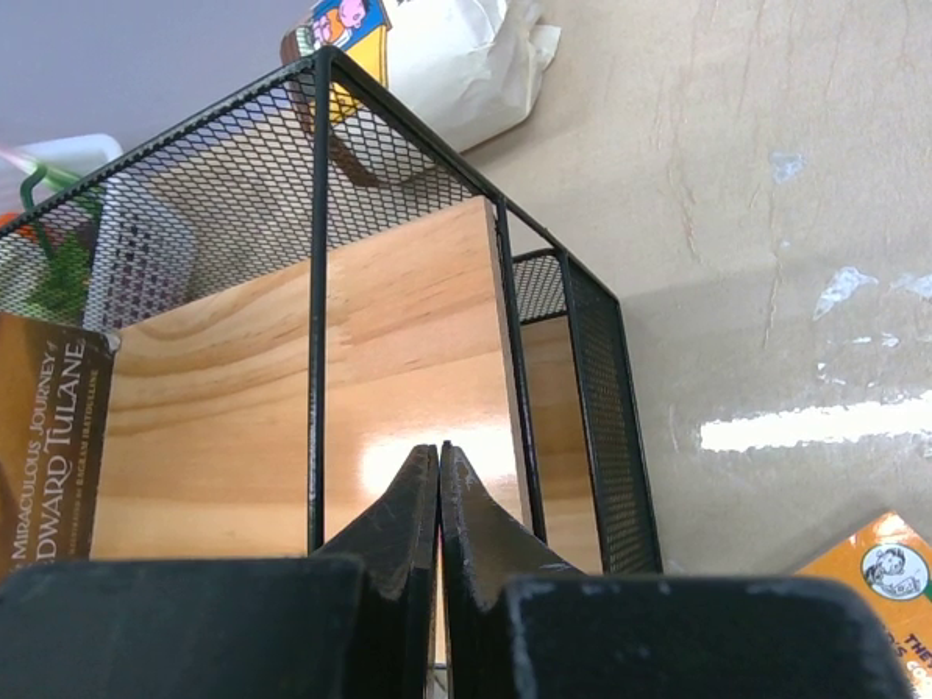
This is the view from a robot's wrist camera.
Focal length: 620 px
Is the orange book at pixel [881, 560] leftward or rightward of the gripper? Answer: right
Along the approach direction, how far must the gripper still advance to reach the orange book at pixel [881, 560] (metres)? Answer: 0.025 metres
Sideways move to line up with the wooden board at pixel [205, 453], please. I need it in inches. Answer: left by 4.0 inches
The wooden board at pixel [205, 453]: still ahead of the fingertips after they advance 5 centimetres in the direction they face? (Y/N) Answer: Y
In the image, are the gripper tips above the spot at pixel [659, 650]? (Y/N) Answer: Y
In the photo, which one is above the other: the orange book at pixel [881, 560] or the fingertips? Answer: the fingertips
